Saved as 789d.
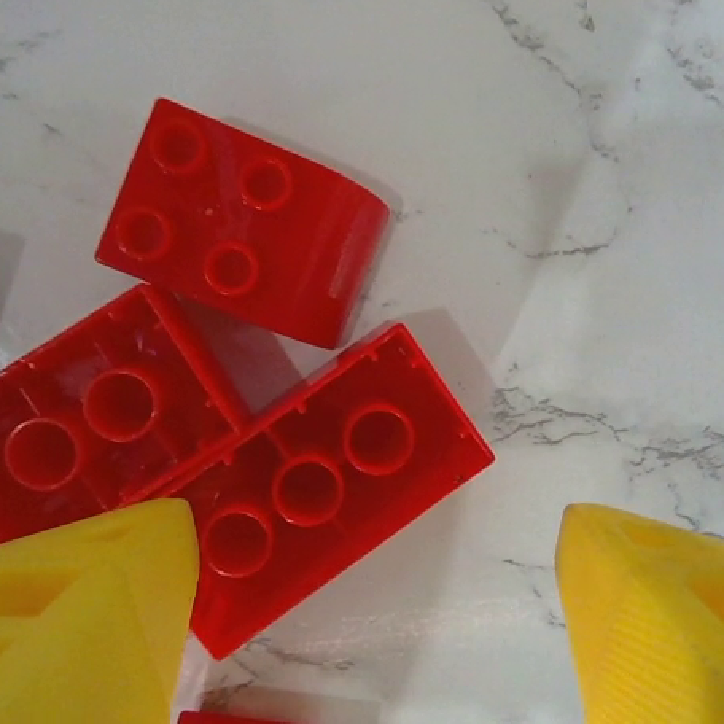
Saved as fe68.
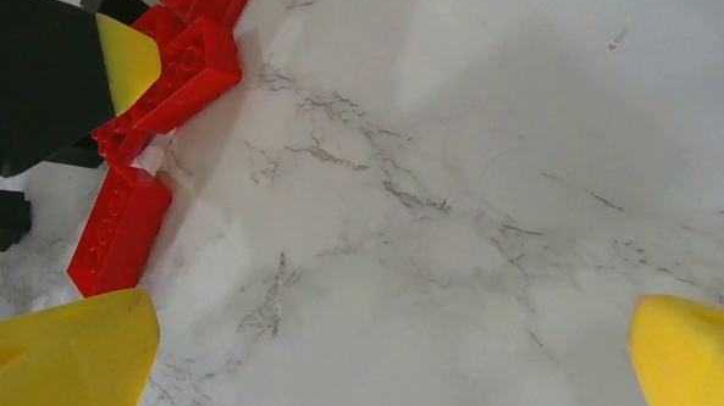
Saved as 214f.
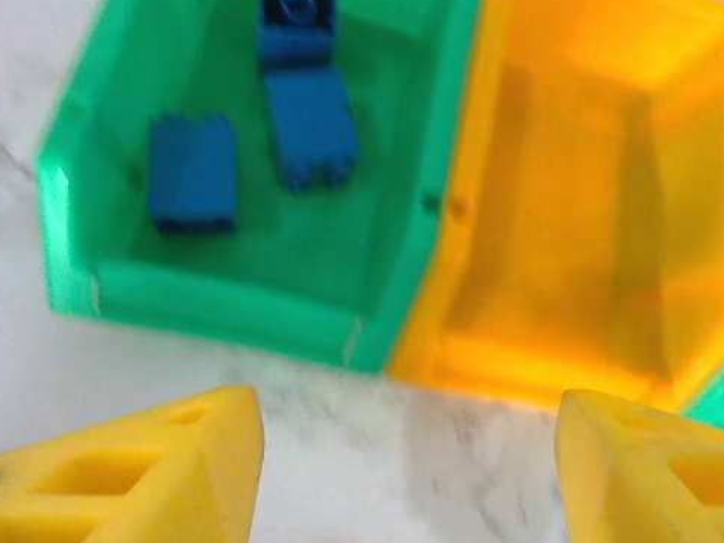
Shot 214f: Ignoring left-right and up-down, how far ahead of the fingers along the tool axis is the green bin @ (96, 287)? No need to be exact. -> roughly 0.09 m
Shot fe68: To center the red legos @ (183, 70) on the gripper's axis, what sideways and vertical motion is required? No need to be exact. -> left 0.10 m, up 0.00 m
